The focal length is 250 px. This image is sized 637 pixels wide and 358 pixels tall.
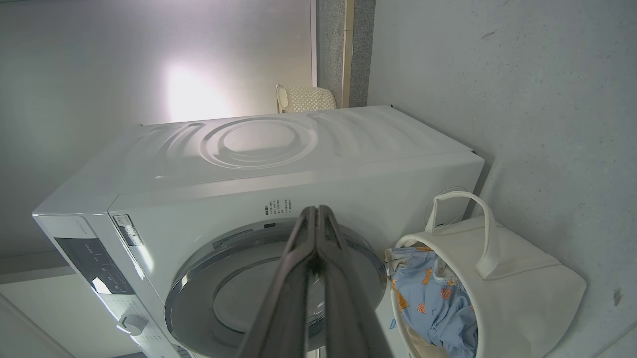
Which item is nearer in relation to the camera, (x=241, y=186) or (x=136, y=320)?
(x=241, y=186)

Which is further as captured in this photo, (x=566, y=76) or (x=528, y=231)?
(x=528, y=231)

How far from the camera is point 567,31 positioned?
1.133 ft

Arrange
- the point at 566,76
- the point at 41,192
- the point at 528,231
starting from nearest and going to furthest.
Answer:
the point at 566,76, the point at 528,231, the point at 41,192

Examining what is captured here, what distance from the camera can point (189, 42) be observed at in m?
1.078

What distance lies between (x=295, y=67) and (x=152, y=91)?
681 millimetres

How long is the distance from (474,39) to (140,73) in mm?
1262

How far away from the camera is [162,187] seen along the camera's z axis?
1.363 ft

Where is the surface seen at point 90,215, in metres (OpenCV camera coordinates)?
(-0.341, 0.055, 0.365)

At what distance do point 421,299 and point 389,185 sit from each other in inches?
8.55

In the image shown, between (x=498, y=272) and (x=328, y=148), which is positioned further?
(x=328, y=148)

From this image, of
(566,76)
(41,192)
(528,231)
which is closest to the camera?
(566,76)

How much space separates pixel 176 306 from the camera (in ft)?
1.461

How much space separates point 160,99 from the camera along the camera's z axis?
113.9cm

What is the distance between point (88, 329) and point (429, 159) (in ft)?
6.911

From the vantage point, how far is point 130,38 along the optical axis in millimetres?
1008

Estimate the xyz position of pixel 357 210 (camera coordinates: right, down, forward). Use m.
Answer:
(0.083, 0.063, 0.484)

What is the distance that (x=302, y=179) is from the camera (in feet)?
1.424

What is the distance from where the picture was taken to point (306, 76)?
1278 millimetres

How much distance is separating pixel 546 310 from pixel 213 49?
1365 mm

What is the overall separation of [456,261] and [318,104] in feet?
2.801

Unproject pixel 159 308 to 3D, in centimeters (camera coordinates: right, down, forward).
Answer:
(-31.5, 26.3, 49.2)

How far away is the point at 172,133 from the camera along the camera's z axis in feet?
1.999
